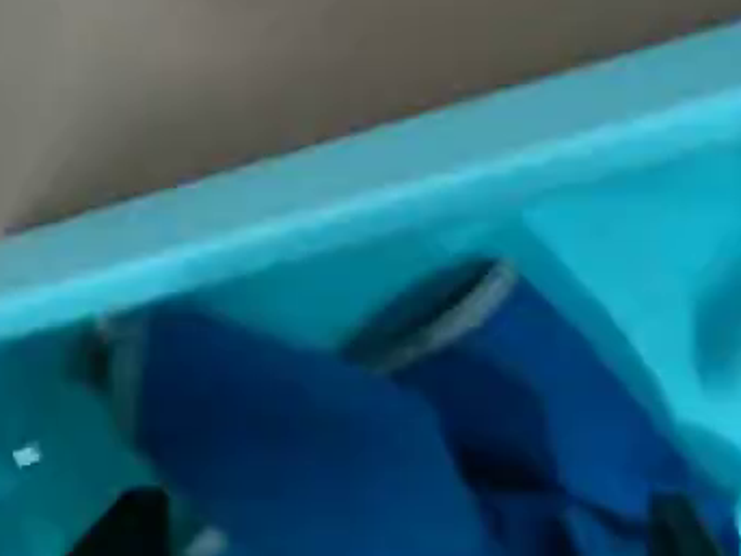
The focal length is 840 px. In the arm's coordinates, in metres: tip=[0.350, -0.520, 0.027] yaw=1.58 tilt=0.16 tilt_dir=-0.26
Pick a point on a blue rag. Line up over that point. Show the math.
Blue rag: at (433, 509)
Where the gripper would land: (413, 506)
Offset right in the picture ≈ 0.004 m
Offset up in the picture ≈ 0.003 m
Picture right, in the arm's axes = (cos(yaw), sin(yaw)) = (cos(1.58), sin(1.58)) = (-0.009, 1.000)
Picture up, in the arm's axes = (-sin(yaw), cos(yaw)) = (-1.000, -0.009)
Move = offset right × picture right + offset up × picture up = 0.004 × (-0.009, 1.000) + 0.003 × (-1.000, -0.009) = (-0.003, 0.004) m
New position = tip + move = (0.350, -0.520) + (-0.003, 0.004) = (0.347, -0.516) m
Distance to move = √((-0.003)² + 0.004²) = 0.005 m
Lined up before the move (within 0.02 m)? 0.005 < 0.02, so yes
